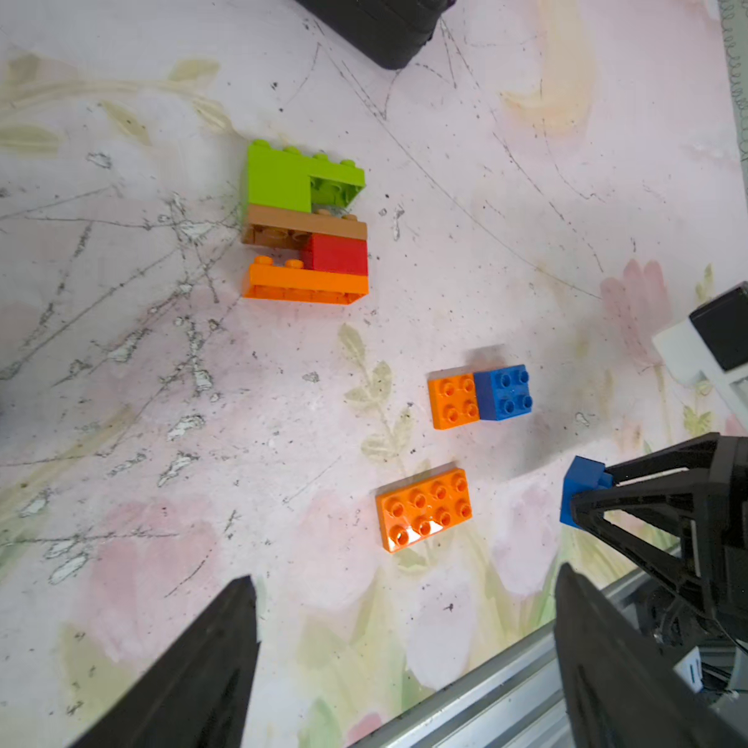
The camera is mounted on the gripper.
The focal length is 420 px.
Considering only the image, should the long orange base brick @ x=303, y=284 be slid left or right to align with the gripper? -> Right
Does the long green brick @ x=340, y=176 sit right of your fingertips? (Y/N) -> N
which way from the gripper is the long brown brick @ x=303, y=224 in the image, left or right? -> Left
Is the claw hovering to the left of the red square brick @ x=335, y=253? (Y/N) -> N
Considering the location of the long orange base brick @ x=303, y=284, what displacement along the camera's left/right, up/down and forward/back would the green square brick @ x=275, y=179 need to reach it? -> Right 14 mm / down 50 mm / forward 4 mm
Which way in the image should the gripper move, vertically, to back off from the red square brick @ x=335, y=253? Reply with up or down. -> Down
